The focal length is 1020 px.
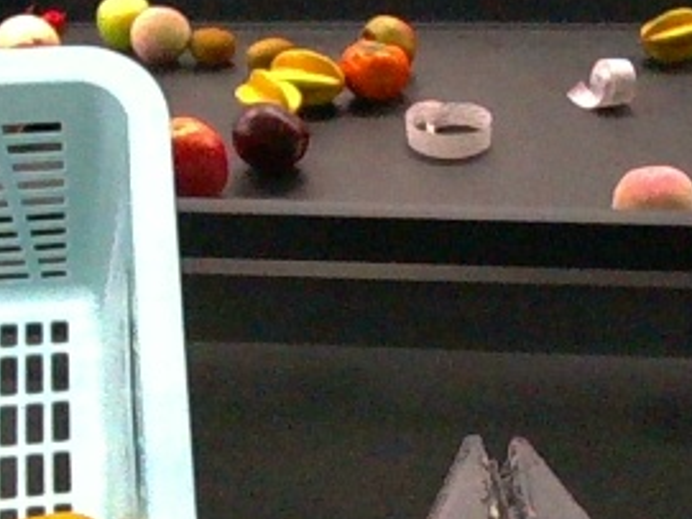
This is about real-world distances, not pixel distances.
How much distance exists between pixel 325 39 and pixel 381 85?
0.239m

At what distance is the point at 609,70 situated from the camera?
1.234 m

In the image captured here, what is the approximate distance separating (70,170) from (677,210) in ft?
2.170

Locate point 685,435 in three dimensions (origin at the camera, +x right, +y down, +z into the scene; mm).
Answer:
(248, 129, 736)

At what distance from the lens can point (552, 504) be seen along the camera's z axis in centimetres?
8.4

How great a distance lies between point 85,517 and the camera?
506mm

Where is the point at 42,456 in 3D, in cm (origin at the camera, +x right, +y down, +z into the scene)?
(-16.1, 10.4, 54.8)

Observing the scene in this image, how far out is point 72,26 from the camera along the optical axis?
5.143 feet

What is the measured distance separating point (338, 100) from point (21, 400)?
794 mm

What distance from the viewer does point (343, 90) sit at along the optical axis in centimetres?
129.4

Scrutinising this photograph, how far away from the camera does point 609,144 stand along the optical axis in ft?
3.744

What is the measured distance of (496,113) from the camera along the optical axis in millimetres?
1223

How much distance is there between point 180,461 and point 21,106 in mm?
169

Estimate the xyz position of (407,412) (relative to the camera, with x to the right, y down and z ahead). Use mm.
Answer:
(47, 115, 772)

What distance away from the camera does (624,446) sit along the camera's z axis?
732 mm

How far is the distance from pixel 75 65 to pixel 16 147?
0.177 ft

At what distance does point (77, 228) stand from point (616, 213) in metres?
0.527

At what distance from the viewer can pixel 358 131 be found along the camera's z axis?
119.9cm
